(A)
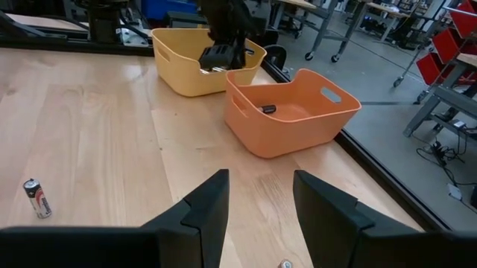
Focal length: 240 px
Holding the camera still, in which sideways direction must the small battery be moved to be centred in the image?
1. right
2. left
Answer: 1
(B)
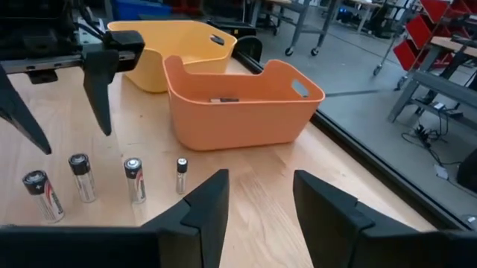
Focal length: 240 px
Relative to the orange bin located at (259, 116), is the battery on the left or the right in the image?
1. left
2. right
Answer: 1
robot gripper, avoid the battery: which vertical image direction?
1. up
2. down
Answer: 1
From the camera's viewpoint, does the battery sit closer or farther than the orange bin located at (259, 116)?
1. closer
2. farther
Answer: 1
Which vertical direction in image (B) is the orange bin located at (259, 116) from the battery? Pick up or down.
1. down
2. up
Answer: 2
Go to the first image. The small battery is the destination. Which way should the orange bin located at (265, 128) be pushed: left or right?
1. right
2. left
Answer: 2
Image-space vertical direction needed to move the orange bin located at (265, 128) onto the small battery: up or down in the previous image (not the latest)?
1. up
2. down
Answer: 2
